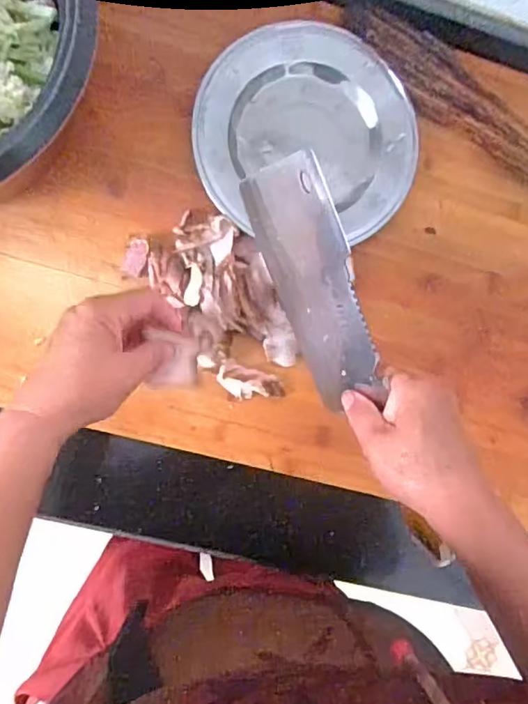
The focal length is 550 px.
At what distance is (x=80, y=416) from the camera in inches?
13.71

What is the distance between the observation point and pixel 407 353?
542mm

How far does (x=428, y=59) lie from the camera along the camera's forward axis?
53.1 centimetres

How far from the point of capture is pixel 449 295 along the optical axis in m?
0.556

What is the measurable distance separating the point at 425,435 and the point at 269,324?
0.641 feet

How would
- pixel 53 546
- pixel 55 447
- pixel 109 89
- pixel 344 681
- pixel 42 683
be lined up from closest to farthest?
pixel 344 681 < pixel 55 447 < pixel 42 683 < pixel 109 89 < pixel 53 546

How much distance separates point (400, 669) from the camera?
0.214m

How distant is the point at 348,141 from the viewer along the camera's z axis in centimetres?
54.7

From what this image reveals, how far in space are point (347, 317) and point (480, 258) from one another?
0.828 ft

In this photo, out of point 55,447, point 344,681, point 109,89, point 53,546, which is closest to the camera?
point 344,681

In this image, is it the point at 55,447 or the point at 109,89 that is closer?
the point at 55,447

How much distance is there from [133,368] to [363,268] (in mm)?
264

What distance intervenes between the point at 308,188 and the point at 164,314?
14.1 centimetres

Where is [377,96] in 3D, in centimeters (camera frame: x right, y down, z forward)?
(11.1, -24.8, 54.0)

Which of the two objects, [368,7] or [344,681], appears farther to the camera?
[368,7]

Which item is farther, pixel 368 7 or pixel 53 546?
pixel 53 546

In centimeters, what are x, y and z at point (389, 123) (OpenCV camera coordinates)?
(12.2, -22.3, 54.2)

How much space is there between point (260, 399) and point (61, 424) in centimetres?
21.7

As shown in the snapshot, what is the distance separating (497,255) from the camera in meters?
0.562

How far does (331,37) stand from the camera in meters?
0.524

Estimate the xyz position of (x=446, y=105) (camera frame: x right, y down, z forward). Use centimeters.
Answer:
(17.6, -23.8, 53.6)

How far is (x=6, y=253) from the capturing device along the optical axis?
1.626ft

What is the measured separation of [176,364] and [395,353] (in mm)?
224
